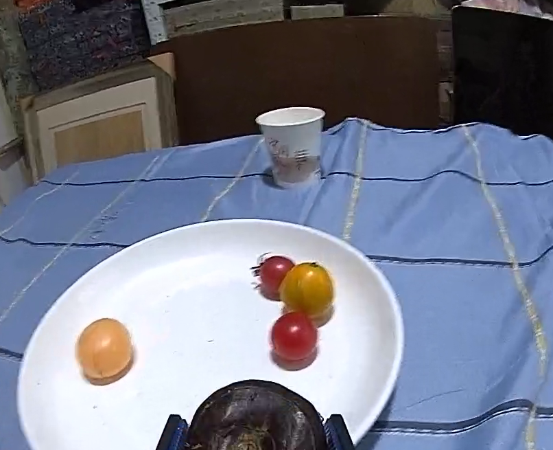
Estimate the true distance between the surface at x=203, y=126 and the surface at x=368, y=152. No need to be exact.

92cm.

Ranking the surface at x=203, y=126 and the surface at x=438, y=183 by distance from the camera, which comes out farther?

The surface at x=203, y=126.

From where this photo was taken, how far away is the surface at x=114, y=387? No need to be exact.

25cm.

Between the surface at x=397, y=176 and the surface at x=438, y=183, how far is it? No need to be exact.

5cm.

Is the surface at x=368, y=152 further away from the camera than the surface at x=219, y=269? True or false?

True.

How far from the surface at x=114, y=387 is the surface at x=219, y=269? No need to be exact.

13cm.

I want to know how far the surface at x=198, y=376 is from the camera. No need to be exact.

26cm.

